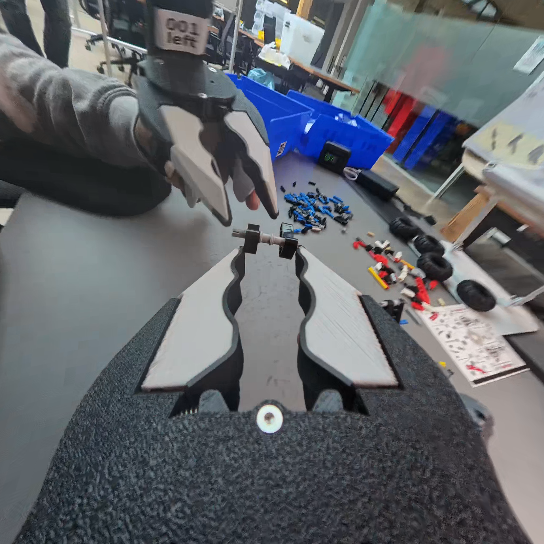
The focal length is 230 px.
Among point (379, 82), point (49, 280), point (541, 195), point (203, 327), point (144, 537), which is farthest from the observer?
point (379, 82)

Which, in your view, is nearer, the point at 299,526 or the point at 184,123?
the point at 299,526

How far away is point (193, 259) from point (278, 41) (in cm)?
501.0

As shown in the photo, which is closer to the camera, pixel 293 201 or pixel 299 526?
pixel 299 526

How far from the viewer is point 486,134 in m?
0.38

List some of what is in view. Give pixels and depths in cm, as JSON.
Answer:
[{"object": "grey table", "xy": [103, 279], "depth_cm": 20.6}, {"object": "small lego assembly", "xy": [269, 239], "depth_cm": 13.5}]

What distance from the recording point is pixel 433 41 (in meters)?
3.55

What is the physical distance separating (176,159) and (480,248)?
11.739ft

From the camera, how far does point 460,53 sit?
3.26 m

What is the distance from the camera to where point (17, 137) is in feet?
0.87

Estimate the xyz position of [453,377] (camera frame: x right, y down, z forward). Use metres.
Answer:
(0.209, 0.121, 0.263)

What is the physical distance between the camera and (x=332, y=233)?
39.6 cm

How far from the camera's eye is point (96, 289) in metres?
0.20

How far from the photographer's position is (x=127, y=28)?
224.6 cm

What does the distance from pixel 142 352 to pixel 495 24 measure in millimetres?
5180

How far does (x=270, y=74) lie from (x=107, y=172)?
302.8 centimetres

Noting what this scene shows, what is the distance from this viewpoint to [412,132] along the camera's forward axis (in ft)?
13.45

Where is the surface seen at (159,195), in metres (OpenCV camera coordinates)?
(-0.147, -0.099, 0.297)
